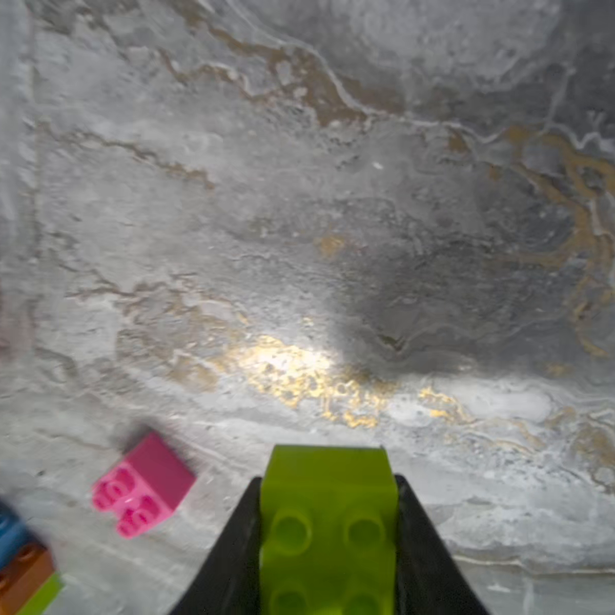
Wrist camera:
how far is the lime green brick near <328, 511> away from the gripper tips
1. 19 millimeters
2. 29 millimeters
Answer: 1
